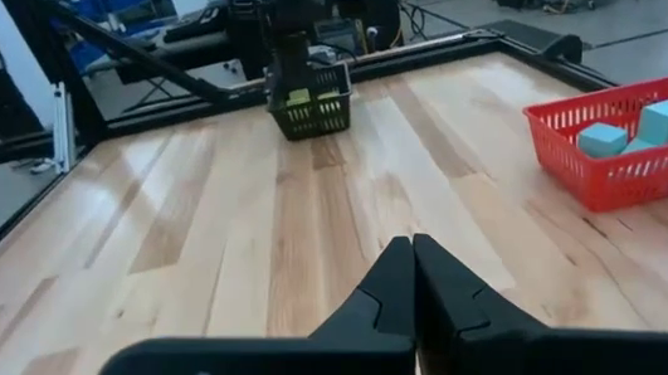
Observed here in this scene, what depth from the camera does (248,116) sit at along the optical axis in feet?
2.26

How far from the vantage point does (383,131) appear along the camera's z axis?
52.5 cm

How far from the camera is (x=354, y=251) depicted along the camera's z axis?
33.7 cm

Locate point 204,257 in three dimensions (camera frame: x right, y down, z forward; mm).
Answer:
(-116, 63, 376)

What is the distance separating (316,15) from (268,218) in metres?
0.25

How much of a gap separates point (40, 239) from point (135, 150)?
0.730 ft

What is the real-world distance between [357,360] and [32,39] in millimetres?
792

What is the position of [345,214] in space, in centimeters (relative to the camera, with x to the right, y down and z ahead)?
(1.1, 2.5, 38.4)

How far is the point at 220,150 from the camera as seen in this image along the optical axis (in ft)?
1.93

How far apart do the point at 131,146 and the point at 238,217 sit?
0.36 meters

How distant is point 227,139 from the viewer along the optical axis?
62.2cm

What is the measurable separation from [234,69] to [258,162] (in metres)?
0.70

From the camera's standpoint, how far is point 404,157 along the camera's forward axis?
45.1cm

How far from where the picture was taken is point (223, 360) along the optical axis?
3.6cm

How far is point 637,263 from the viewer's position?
0.845 ft

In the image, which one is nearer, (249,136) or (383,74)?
(249,136)

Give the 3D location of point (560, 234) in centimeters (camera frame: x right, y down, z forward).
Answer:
(17.3, 3.6, 29.7)

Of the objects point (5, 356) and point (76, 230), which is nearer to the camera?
point (5, 356)

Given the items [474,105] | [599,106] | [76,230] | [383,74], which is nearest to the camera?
[599,106]

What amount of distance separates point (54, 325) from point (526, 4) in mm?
5077

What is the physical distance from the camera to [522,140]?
428 mm

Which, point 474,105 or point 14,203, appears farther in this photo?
point 14,203

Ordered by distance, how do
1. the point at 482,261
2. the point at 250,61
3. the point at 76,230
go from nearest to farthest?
the point at 482,261 < the point at 76,230 < the point at 250,61
